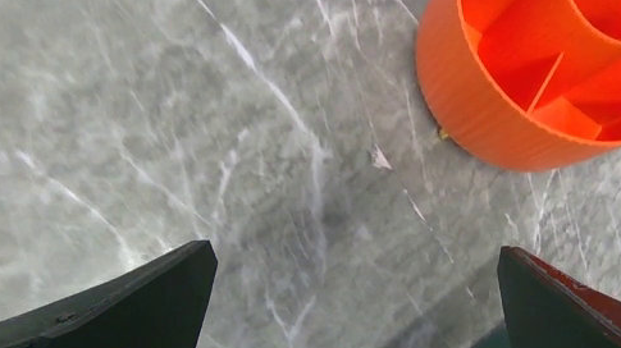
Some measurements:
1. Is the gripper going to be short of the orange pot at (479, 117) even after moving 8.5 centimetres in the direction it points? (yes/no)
yes
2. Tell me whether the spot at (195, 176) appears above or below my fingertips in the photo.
above
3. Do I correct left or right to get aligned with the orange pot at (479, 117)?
right
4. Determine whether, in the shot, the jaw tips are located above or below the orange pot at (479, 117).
below
